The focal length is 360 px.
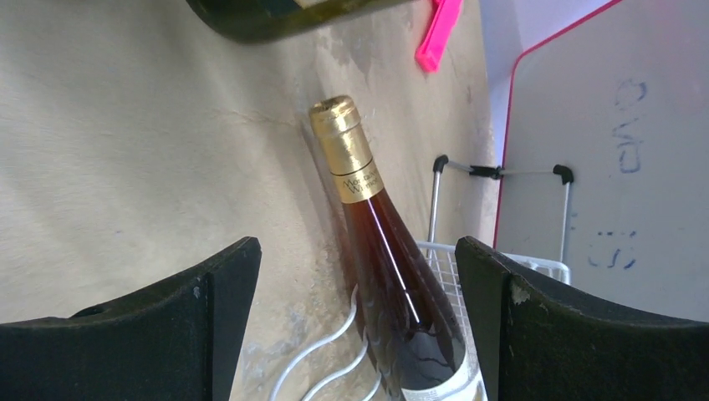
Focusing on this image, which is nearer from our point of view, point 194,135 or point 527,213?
point 194,135

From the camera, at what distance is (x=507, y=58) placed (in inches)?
18.88

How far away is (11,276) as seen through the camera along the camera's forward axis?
0.136m

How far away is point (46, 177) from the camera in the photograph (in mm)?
141

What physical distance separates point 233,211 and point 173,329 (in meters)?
0.132

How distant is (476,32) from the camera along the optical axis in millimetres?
459

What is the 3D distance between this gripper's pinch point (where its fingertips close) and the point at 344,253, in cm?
14.0

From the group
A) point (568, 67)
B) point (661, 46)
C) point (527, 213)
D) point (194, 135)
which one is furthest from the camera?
point (527, 213)

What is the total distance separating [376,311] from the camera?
0.263 meters

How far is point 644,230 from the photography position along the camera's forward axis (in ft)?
0.931

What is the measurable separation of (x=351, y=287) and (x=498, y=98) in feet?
1.201

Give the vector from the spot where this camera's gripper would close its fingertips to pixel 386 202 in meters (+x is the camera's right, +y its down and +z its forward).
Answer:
(0.018, -0.018, 0.088)

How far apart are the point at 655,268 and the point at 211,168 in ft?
1.052

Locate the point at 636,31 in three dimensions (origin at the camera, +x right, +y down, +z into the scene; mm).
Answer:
(235, -150, 306)

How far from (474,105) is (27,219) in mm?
454

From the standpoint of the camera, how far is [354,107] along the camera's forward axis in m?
0.212

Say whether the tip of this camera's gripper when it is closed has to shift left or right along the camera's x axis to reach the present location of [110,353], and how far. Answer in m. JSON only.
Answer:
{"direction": "left", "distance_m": 0.041}

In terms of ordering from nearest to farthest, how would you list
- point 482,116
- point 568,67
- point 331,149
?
point 331,149
point 568,67
point 482,116

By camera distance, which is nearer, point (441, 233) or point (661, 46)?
point (661, 46)

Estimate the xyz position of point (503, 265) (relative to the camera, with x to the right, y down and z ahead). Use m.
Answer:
(0.042, 0.017, 0.107)

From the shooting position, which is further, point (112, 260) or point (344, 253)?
point (344, 253)

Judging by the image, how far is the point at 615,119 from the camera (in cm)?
31.8

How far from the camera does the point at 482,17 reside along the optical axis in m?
0.466

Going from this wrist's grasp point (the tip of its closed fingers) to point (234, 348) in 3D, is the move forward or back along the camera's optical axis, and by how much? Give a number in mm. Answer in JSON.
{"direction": "back", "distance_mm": 29}

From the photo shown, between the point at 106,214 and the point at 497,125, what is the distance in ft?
1.646

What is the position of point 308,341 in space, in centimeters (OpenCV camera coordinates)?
(-3.8, 9.8, 26.5)

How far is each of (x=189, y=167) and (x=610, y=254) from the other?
0.334 metres
